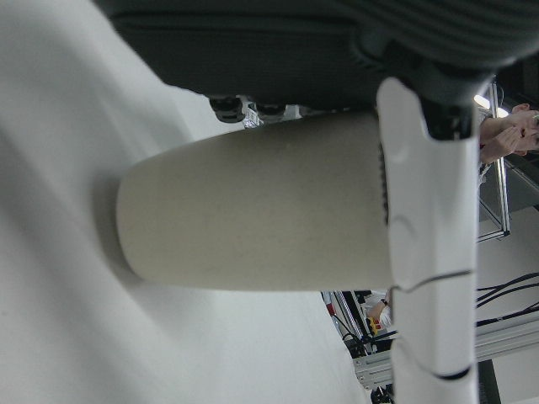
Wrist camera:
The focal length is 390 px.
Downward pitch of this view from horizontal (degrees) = 11°
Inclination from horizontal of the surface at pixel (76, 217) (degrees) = 0°
